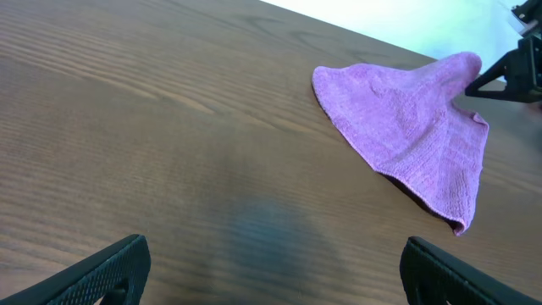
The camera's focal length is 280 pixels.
Relative to the gripper, the cloth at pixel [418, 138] is on the right.
